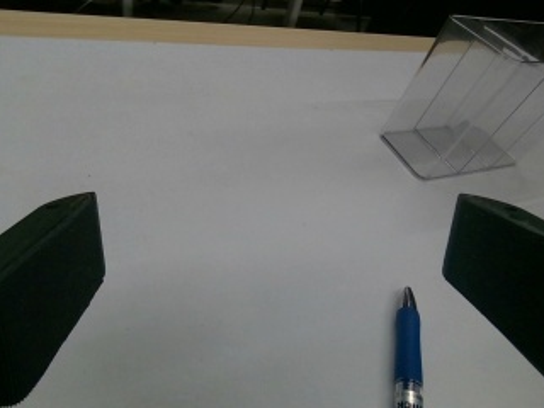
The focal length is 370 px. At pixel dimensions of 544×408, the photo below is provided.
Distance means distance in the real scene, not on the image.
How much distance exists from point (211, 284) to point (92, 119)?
0.487 feet

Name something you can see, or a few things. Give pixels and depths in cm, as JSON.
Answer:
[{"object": "holder", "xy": [476, 102], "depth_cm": 25.1}, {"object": "pen", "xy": [408, 349], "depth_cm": 18.2}]

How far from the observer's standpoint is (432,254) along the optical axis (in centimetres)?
24.5

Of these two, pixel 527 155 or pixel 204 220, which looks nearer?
pixel 204 220

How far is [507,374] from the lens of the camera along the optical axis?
0.199m

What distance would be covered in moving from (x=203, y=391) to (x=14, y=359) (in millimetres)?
111

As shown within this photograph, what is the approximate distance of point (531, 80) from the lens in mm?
245

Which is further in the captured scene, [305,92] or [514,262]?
[305,92]

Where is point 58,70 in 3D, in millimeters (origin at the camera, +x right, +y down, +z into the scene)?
(-167, -105, 278)

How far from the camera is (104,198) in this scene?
8.15 inches

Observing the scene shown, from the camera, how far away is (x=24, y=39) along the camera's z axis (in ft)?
0.968

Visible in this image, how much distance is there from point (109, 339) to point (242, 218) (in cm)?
9.9

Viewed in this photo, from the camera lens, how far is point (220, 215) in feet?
0.723

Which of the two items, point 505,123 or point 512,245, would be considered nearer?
point 512,245

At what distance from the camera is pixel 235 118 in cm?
29.1

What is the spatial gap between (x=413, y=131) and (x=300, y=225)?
135mm

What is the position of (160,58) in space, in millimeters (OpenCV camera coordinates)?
(-100, -131, 325)

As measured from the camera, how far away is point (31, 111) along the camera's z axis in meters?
0.239
